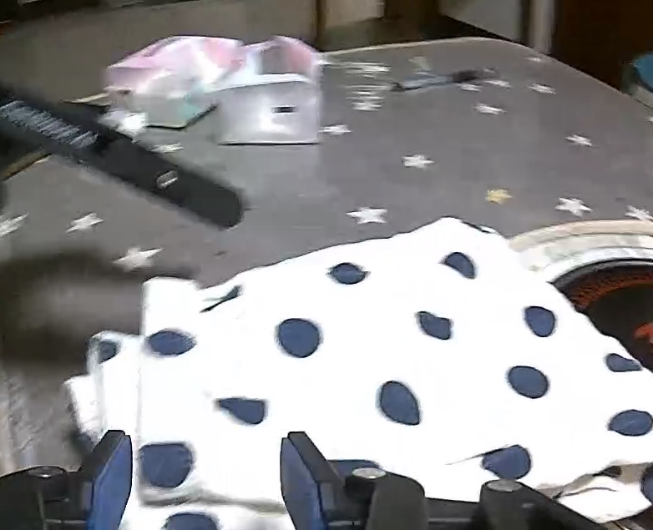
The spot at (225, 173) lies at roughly 18.8 inches from the camera.
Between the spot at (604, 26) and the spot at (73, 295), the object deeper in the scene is the spot at (604, 26).
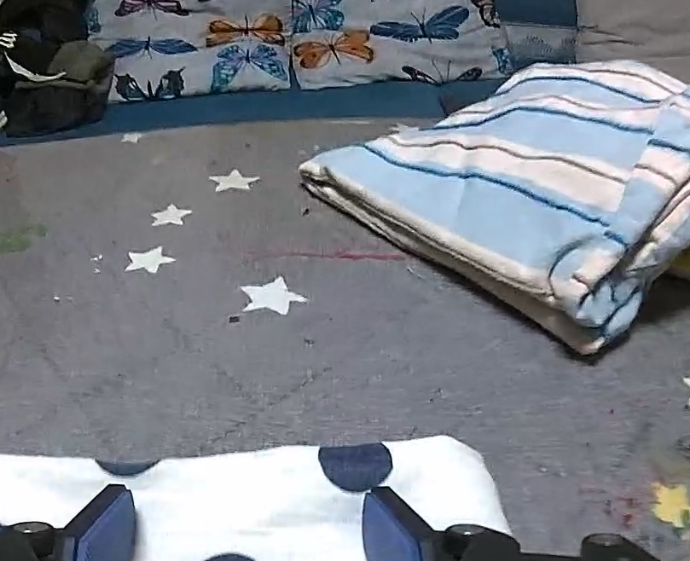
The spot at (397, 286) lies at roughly 11.4 inches from the camera.
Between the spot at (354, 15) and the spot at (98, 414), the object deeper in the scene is the spot at (354, 15).
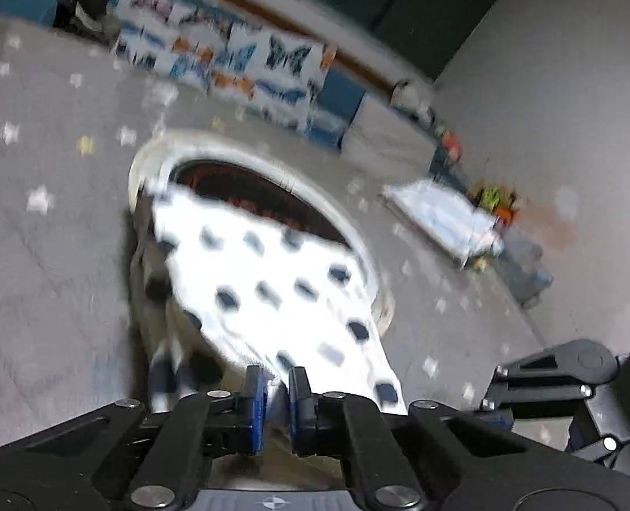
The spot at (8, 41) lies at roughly 16.2 inches from the camera.
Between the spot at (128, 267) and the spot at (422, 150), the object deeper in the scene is the spot at (422, 150).
